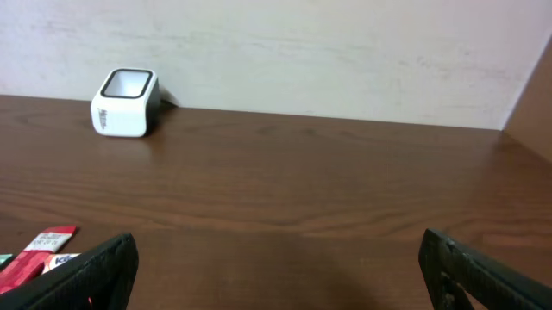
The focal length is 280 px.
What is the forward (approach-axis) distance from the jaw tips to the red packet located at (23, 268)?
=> 11.0cm
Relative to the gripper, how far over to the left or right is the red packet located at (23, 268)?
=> left: 22.4cm
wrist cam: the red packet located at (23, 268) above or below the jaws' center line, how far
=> down: 12.5cm
